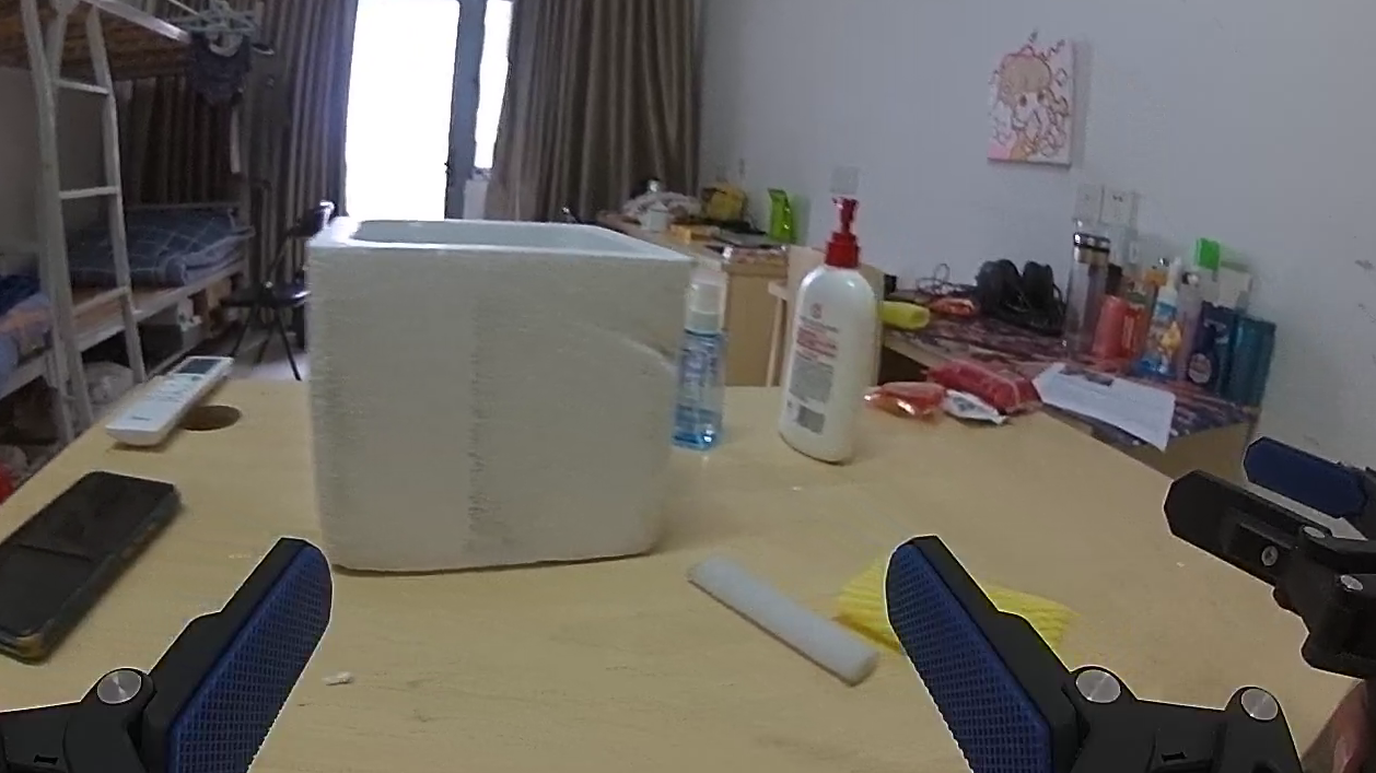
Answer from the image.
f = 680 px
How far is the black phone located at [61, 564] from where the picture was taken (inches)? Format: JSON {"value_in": 9.3}
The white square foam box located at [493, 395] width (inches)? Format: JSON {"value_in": 6.8}
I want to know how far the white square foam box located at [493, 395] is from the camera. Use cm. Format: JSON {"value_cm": 30.0}
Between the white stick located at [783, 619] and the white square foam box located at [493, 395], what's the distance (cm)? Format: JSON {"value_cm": 16.9}
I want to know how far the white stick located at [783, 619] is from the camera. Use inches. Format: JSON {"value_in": 11.2}
